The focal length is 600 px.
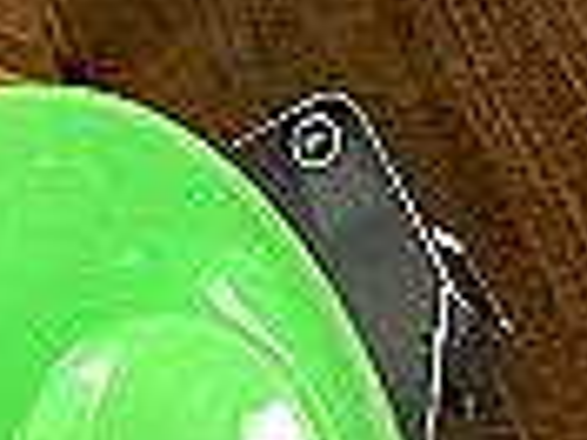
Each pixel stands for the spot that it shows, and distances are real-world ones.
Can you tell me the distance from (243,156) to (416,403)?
324 millimetres

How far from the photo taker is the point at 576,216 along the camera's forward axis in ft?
2.629

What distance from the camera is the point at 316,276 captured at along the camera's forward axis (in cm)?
13.5

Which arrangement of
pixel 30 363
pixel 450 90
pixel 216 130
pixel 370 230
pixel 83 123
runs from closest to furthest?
pixel 83 123
pixel 30 363
pixel 370 230
pixel 450 90
pixel 216 130

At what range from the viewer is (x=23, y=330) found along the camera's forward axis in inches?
7.45

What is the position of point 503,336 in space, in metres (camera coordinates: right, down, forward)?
(0.213, 0.120, 0.618)

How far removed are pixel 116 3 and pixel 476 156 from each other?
27.96 inches

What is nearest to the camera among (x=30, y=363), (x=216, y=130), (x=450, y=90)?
(x=30, y=363)

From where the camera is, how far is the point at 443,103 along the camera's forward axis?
0.874 m

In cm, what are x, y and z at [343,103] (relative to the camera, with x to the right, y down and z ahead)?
(5.1, -12.1, 63.9)

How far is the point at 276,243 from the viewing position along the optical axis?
14.6 cm

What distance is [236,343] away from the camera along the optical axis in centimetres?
18.2

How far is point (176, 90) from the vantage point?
1058mm

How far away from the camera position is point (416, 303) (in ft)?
1.850

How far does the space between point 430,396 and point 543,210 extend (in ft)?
1.256

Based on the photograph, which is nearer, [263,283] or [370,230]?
[263,283]

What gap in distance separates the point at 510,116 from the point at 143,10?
662 millimetres

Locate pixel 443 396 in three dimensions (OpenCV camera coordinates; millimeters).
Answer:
(146, 173, 585)

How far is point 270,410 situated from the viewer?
17.6 cm

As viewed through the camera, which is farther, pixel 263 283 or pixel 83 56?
pixel 83 56

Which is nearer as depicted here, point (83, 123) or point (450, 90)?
point (83, 123)

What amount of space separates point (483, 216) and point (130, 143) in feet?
2.459

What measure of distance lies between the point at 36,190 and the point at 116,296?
0.134 feet
